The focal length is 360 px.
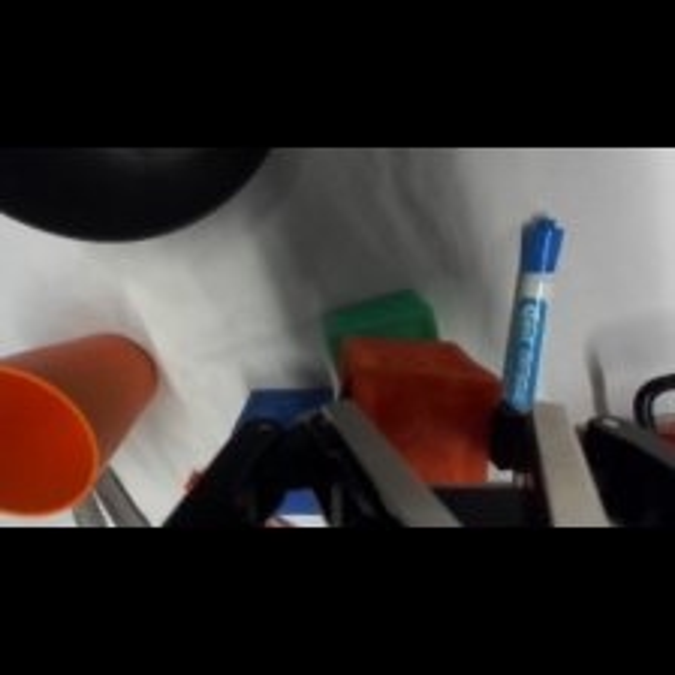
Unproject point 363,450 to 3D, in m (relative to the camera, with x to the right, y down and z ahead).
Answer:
(0.006, 0.027, 0.089)

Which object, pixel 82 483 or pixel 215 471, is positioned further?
pixel 82 483

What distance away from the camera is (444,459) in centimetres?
13.1

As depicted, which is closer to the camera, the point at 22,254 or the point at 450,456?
the point at 450,456

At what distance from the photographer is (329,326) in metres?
0.192

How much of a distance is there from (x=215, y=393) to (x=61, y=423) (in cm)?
9.1

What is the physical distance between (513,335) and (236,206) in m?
0.182

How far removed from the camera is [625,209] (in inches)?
8.13

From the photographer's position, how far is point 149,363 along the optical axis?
0.234 meters

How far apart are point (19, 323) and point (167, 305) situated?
0.097 meters

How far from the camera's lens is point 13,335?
234 millimetres

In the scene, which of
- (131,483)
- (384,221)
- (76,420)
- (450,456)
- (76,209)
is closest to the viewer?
(450,456)

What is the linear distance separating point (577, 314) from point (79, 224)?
27.1 cm

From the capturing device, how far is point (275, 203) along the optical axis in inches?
8.24

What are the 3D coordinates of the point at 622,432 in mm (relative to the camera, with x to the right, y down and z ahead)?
(79, 25, 101)

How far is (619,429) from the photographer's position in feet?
0.338

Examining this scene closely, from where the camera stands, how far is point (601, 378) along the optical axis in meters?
0.237

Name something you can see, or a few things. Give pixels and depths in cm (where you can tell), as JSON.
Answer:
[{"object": "blue marker", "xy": [528, 335], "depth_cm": 21.4}, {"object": "orange cup", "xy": [67, 414]}]
